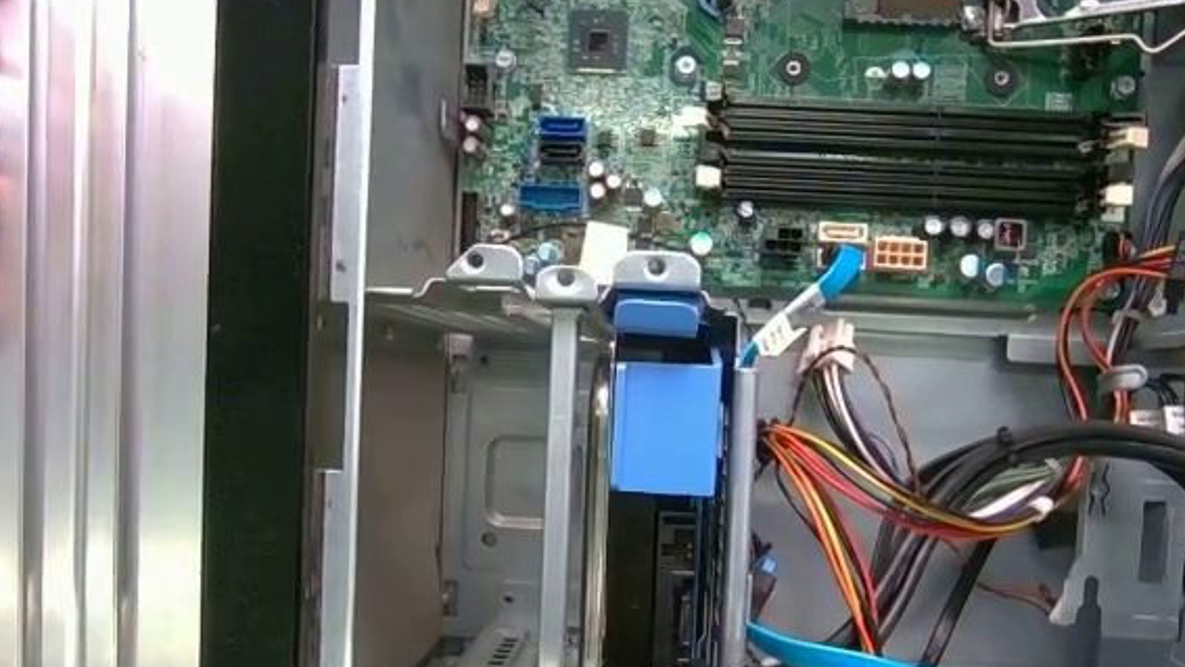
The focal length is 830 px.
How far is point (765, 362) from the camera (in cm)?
31.7
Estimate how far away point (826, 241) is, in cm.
30.1
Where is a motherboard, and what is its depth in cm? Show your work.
Location: (749, 88)
Endpoints: (467, 83), (1131, 114)
Span in pixels = √((1131 − 467)² + (114 − 83)²) = 665 px
Real span ≈ 23.6 cm
Depth = focal length × real span ÷ span in pixels = 830 × 23.6 ÷ 665 = 29.5 cm
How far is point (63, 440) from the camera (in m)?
0.34
